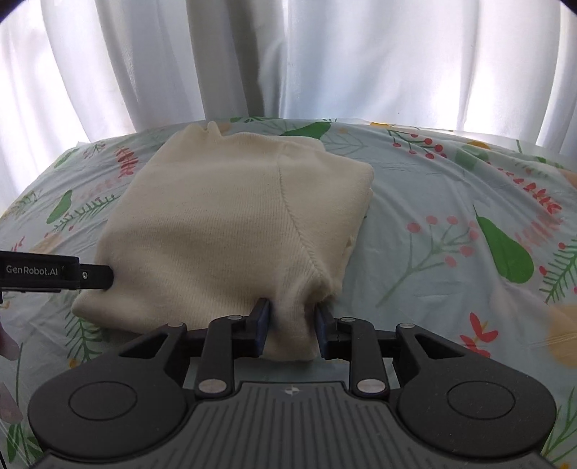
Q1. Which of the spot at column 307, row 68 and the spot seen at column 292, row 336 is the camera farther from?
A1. the spot at column 307, row 68

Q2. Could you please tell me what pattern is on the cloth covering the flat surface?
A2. Leaves and floral sprigs

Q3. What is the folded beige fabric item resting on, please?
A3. A leaf-patterned cloth

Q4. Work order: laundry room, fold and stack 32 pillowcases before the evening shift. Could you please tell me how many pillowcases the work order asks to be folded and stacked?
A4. The work order asks for 32 pillowcases to be folded and stacked.

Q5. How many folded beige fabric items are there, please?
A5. One

